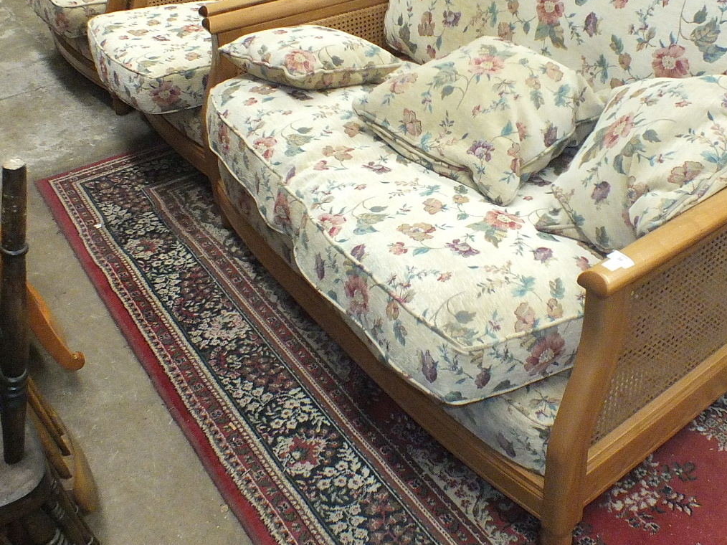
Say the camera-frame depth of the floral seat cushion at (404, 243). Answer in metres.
2.15
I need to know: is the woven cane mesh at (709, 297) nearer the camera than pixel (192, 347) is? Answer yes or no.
Yes
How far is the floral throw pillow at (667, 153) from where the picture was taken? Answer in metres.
2.03
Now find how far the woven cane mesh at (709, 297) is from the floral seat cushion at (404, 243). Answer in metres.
0.55
